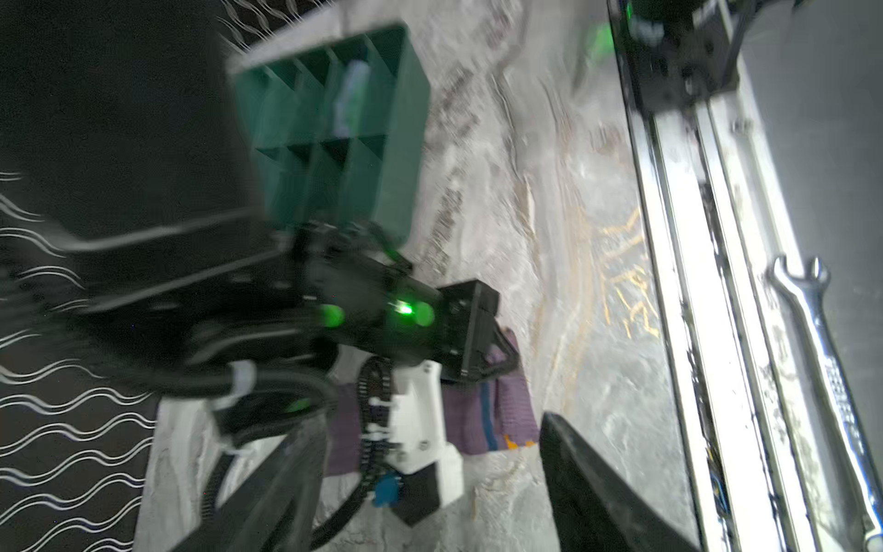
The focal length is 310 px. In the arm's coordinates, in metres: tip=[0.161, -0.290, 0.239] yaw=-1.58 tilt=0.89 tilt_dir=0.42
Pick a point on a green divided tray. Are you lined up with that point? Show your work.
Green divided tray: at (335, 152)
Spot straight below the gripper: (540, 391)
Error right in the picture: about -0.208 m
Error up in the picture: about 0.261 m
Picture right, in the arm's axes = (cos(yaw), sin(yaw)) = (cos(-1.58), sin(-1.58)) = (-0.009, -1.000)
Picture up, in the arm's axes = (-sin(yaw), cos(yaw)) = (1.000, -0.009)
Move = error right * picture right + error up * picture up = -0.208 * (-0.009, -1.000) + 0.261 * (1.000, -0.009) = (0.263, 0.206) m
New position = tip + move = (0.161, -0.290) + (0.263, 0.206) = (0.424, -0.084) m
Distance to move = sqrt(0.263^2 + 0.206^2) = 0.334 m
Lined up (within 0.02 m)? 0.334 >= 0.02, so no
